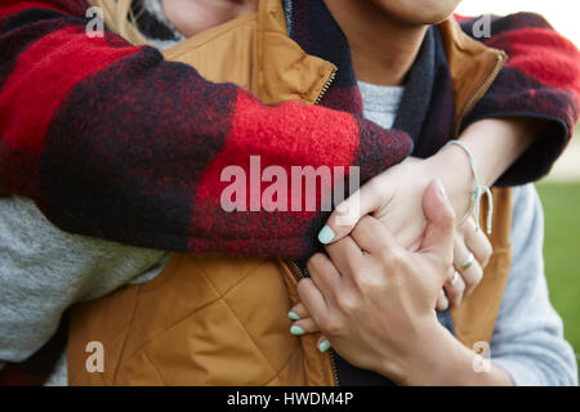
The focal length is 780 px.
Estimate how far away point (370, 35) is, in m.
0.54
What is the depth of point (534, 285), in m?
0.60
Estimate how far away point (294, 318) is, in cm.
50.3
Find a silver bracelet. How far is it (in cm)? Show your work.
Position in the image: (476, 192)
Opposite edges: (463, 143), (487, 233)
Span in pixels = sqrt((487 - 463)**2 + (233 - 143)**2) = 93 px
Actual span ~ 6.3 cm
Distance = focal length * actual span / span in pixels = 780 * 6.3 / 93 = 52.8 cm
